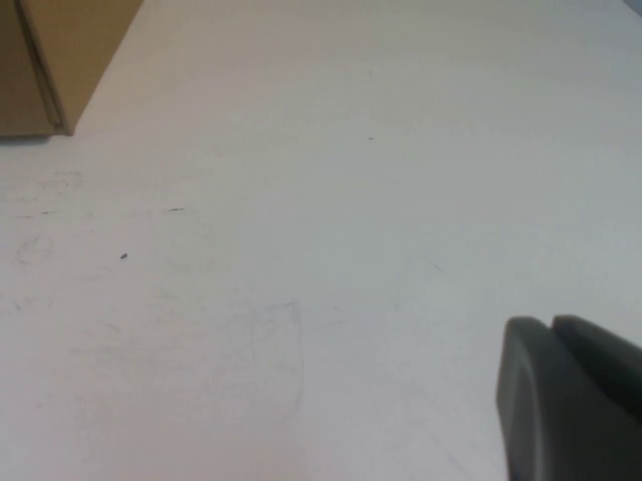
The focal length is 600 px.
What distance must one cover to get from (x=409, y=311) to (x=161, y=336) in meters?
0.12

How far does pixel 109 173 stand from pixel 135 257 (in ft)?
0.31

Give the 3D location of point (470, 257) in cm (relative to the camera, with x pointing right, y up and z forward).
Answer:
(8.9, -0.5, 34.0)

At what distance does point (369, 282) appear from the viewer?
32.6cm

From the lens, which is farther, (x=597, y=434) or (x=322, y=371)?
(x=322, y=371)

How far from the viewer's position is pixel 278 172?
40.8cm

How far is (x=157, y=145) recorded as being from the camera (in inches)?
17.21

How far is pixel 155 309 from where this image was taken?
1.032ft

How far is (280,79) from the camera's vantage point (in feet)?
1.69

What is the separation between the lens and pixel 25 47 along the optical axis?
401mm

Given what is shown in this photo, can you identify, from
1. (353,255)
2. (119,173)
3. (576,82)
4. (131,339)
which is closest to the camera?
(131,339)

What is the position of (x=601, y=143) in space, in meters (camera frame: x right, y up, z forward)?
(0.202, 0.073, 0.428)

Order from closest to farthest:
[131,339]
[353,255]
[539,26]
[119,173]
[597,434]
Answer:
1. [597,434]
2. [131,339]
3. [353,255]
4. [119,173]
5. [539,26]

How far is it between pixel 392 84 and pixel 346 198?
0.546 feet

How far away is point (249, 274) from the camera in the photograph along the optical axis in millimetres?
333

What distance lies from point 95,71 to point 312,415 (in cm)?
36.8

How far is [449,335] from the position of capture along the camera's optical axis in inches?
11.72

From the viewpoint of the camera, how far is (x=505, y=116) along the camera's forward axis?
460mm

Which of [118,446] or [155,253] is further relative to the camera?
[155,253]

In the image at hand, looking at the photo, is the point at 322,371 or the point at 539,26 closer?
the point at 322,371

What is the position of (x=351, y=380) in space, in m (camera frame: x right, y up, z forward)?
(0.018, -0.061, 0.278)

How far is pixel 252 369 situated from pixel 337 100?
0.27 m

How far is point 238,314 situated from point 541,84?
1.106ft
